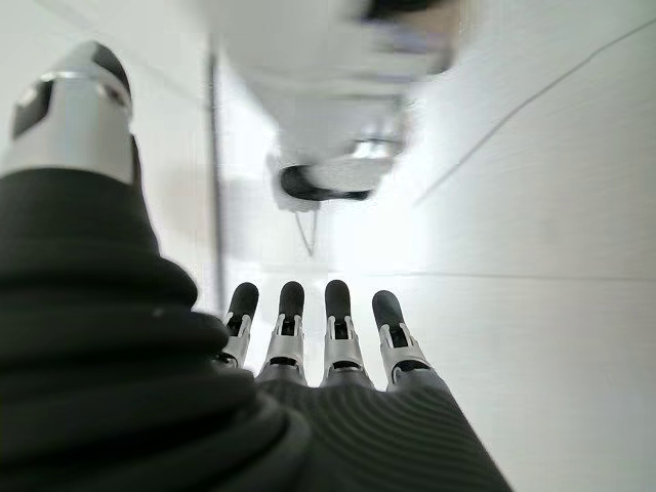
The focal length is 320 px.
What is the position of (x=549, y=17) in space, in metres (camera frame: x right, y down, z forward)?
(0.437, -0.379, 0.596)

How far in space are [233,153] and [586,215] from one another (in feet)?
2.208

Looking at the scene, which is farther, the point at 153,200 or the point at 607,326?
the point at 607,326

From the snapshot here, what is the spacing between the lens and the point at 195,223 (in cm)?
51.7

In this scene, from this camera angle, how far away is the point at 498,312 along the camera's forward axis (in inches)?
24.90

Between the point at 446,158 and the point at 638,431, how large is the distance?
2.053ft

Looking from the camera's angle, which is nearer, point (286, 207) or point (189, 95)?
point (189, 95)

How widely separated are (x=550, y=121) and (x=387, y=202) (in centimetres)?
32.4

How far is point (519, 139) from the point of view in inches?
24.14

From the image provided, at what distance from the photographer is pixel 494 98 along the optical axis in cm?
61.1

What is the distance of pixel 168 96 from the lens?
17.39 inches

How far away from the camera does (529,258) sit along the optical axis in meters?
0.624

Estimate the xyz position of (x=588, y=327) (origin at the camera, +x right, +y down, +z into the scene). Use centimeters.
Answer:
(52.7, 18.5, 62.2)

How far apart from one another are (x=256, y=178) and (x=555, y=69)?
0.582 meters

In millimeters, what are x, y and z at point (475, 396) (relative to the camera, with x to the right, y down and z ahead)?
(324, 323, 637)

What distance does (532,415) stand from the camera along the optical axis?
632 millimetres

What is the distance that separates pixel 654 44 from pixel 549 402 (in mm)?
681

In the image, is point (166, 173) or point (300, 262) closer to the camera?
point (166, 173)

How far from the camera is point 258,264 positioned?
25.39 inches

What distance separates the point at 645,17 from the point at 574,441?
78.8cm

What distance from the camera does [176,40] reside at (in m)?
0.463
